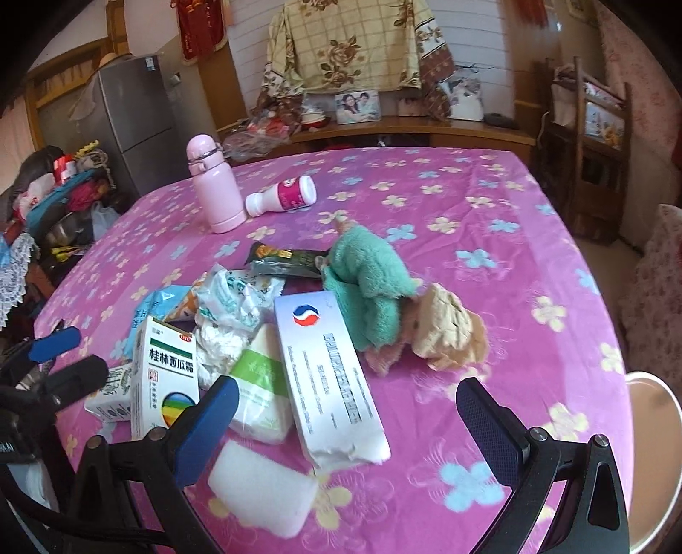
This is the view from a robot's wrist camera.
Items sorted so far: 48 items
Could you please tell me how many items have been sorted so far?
48 items
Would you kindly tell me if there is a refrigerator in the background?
Yes, there is.
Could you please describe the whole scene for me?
A table in a home is covered with a purple floral cloth and holds boxes, wrappers, a flask and a soft teal item, with robot grippers at the near edge. Behind it are a grey appliance, a low wooden surface with framed photos, and a patterned cloth hanging against the wall.
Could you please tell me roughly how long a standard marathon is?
A standard marathon is about 42.2 kilometres long.
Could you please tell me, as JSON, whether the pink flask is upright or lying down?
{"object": "pink flask", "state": "upright"}
I need to know which is nearer the camera, the dark wrapper near (286, 260) or the spot at (297, 86).
The nearer one is the dark wrapper near (286, 260).
